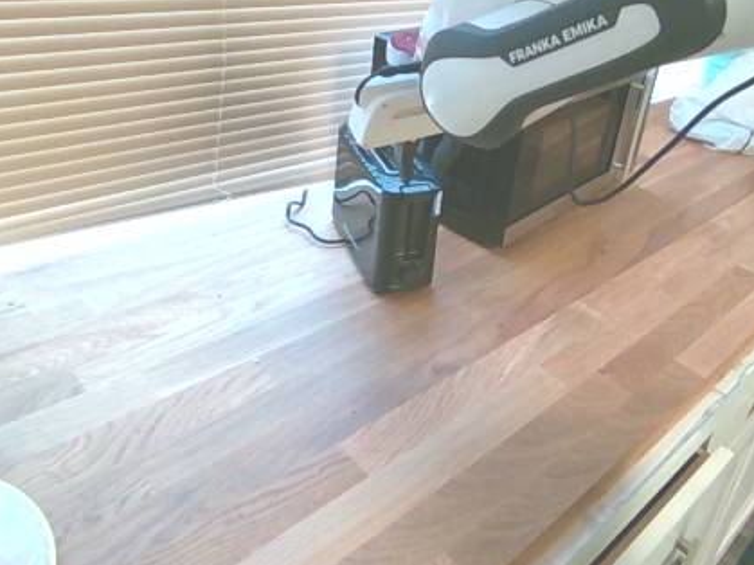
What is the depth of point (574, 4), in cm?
46.4
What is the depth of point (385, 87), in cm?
68.6
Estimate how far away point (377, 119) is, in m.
0.70
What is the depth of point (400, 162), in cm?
80.3
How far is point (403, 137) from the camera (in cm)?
74.2
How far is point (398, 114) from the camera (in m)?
0.71
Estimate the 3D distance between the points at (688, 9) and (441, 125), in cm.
21.7
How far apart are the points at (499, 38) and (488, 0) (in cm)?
11.4
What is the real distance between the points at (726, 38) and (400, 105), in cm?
34.8
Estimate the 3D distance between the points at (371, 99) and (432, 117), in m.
0.14
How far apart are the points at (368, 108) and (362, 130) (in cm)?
2.6
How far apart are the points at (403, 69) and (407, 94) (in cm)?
2.4
